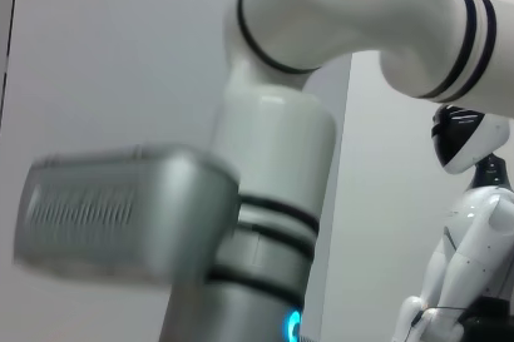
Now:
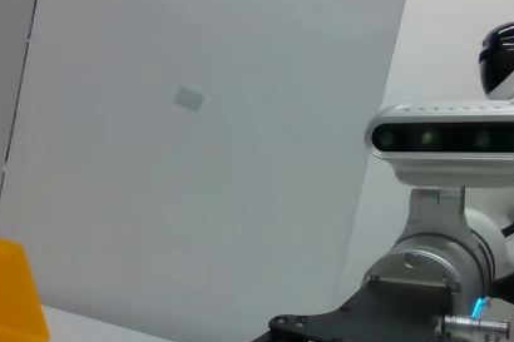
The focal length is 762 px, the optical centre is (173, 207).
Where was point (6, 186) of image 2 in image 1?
out of view
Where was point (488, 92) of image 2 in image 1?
[444, 164]
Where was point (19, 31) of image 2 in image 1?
out of view
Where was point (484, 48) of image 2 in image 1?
[435, 123]
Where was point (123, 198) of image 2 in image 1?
[97, 312]
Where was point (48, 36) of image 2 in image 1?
[13, 163]
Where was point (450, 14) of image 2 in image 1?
[400, 93]
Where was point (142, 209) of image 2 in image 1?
[116, 322]
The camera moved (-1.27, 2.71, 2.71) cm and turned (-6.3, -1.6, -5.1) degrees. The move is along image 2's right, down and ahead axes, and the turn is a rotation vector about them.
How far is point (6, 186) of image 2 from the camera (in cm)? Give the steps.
Match in image 1: out of view, so can't triangulate
Estimated depth: about 88.8 cm
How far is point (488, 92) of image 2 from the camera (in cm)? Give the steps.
Match in image 1: (444, 164)
Lens distortion: small
Corrected for the turn = (444, 164) rotated by (6.3, 1.6, 5.1) degrees = (478, 104)
Disparity in y = 104 - 92 = 12 px
Pixels from centre = 104 - 207 = -103 px
Depth = (focal length * move down - pixels from centre * move ahead) / disparity = (762 * 2.71 - (-103) * 2.71) / 12 = (2065.02 - (-279.13)) / 12 = 2344.15 / 12 = 195.3 cm
